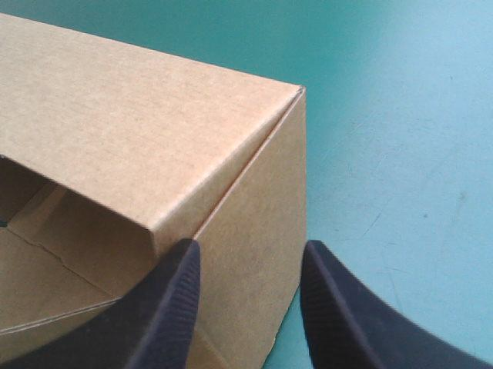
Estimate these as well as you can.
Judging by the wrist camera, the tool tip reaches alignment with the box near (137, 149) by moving up.
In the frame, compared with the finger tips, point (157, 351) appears lower.
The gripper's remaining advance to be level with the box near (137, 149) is 3.0 centimetres.
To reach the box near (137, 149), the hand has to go left.
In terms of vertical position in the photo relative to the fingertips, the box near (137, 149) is further up.
